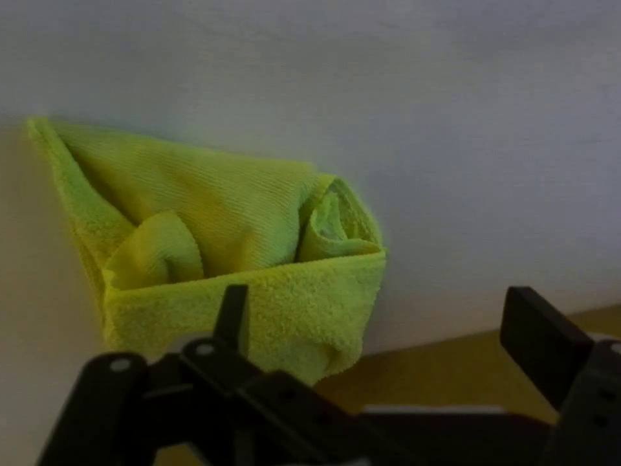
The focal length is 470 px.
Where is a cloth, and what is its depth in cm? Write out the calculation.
Pixel: (209, 195)
Edges: (71, 231), (379, 286)
Size in pixels = sqrt((379 - 71)^2 + (286 - 231)^2) = 313 px
Physical size: about 16.2 cm
Depth = focal length * physical size / size in pixels = 470 * 16.2 / 313 = 24.3 cm
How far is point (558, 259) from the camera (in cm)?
27.4
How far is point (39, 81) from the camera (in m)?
0.25
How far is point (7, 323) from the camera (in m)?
0.35
